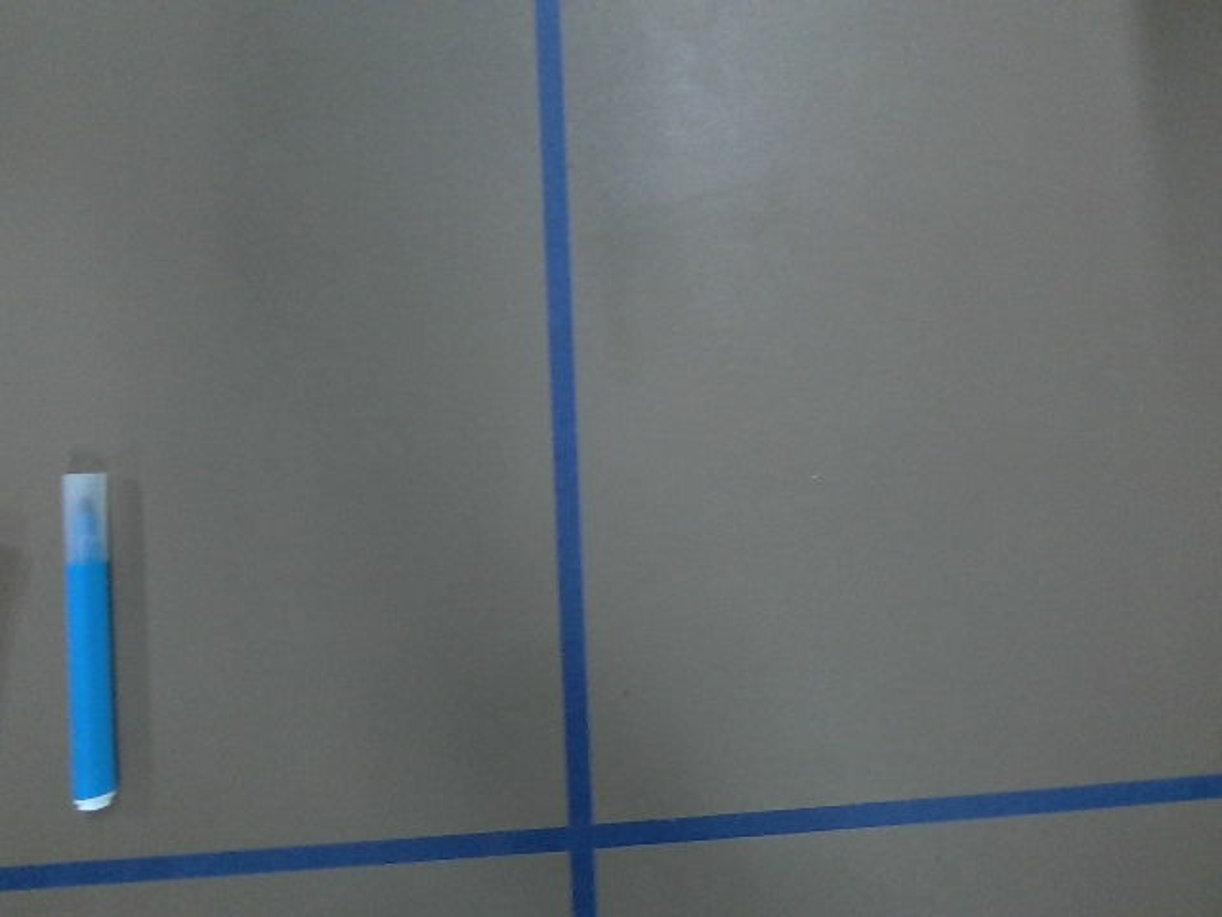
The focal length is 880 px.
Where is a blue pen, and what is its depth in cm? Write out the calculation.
Position in the image: (86, 545)
Endpoints: (84, 474), (94, 808)
Span in the image = √((94 - 84)² + (808 - 474)²) = 334 px
Physical span ≈ 13.4 cm
Distance from the camera = focal length · physical span / span in the image = 880 · 13.4 / 334 = 35.3 cm
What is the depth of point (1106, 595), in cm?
35.9
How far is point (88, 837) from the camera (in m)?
0.357
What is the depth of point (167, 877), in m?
0.358
